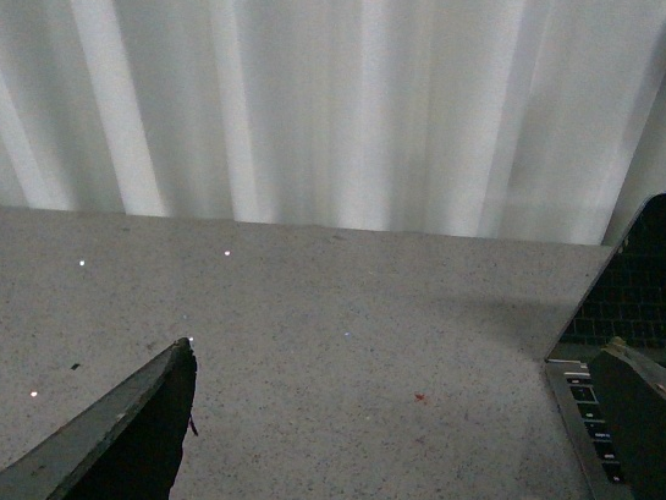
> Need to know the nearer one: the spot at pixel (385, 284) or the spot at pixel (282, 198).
the spot at pixel (385, 284)
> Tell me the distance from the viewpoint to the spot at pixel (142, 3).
21.4 inches
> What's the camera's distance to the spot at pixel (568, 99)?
22.5 inches
